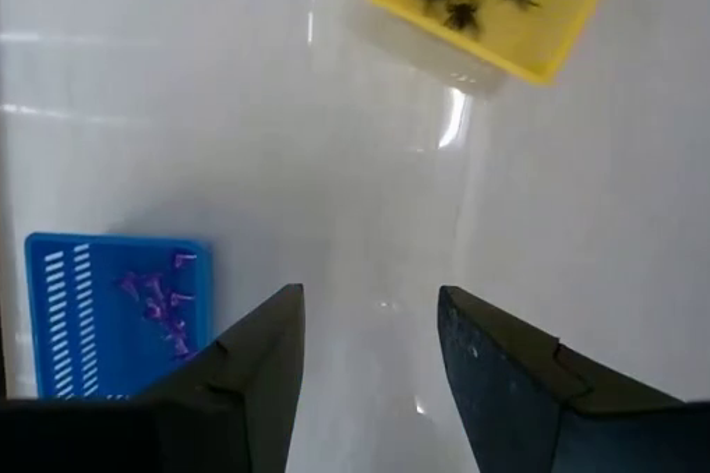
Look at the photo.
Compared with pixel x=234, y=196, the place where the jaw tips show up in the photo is lower.
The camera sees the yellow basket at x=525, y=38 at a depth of 28.6 centimeters.
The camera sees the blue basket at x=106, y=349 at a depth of 34.5 centimeters.
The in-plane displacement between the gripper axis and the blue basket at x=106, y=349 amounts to 18.4 centimeters left and 15.1 centimeters down.
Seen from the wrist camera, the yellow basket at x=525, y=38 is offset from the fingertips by 11.2 centimeters right.
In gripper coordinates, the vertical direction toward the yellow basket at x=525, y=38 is up.
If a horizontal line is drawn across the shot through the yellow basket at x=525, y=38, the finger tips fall below it.
